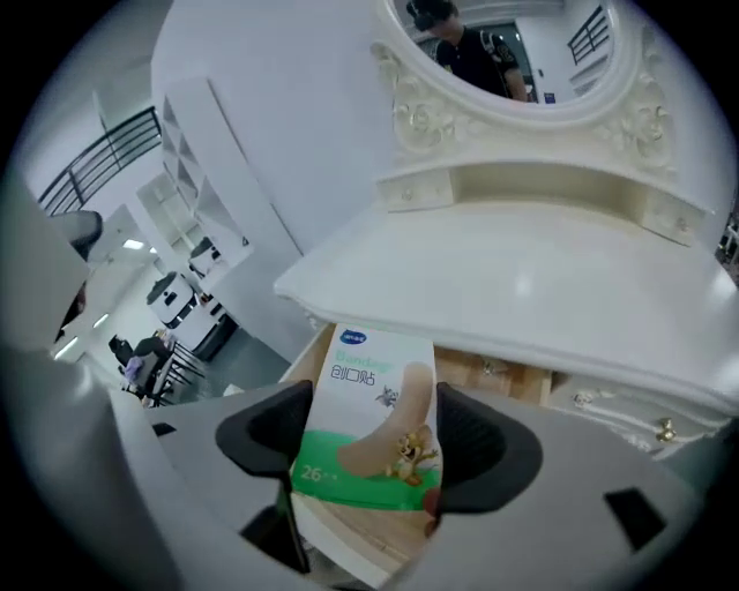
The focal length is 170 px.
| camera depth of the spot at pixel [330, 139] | 48.8 cm |
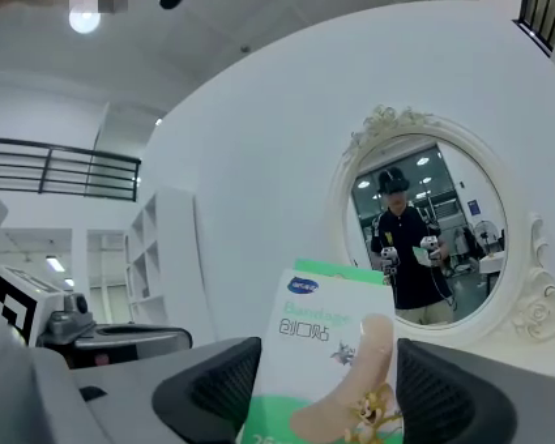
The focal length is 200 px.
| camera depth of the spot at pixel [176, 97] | 481.6 cm |
